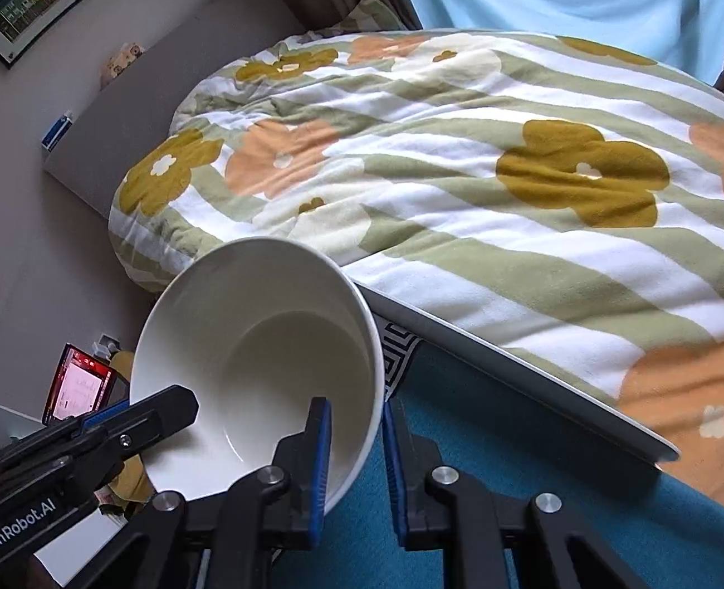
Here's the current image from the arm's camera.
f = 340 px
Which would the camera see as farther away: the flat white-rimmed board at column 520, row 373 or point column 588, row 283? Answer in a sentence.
Point column 588, row 283 is further.
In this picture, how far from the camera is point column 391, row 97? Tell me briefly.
Somewhere near 62.7 centimetres.
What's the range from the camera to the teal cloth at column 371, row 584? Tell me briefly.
About 14.0 centimetres.
